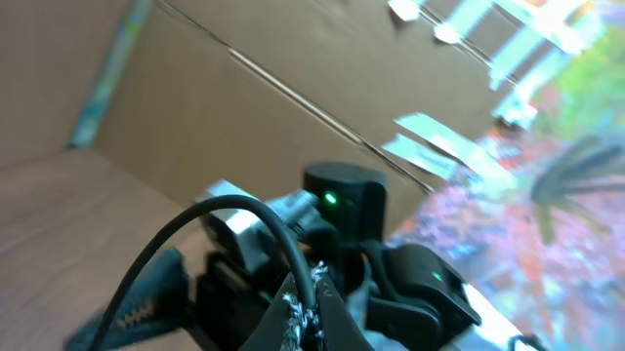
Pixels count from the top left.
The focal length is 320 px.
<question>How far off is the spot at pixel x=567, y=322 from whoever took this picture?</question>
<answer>Its depth is about 89.6 centimeters.</answer>
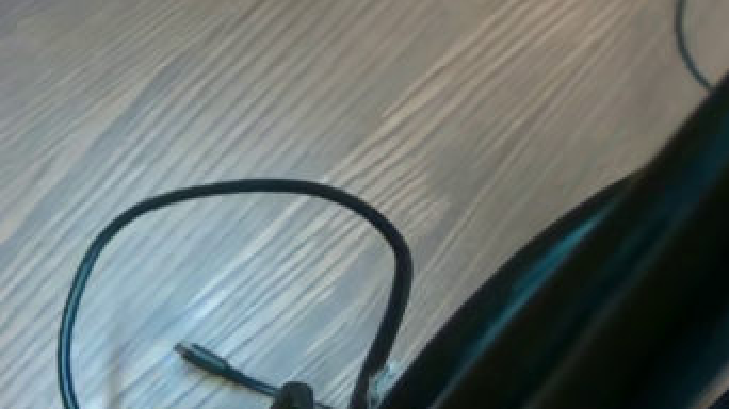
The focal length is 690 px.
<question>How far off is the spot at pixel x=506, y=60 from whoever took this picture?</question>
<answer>Its depth is about 48.9 centimeters.</answer>
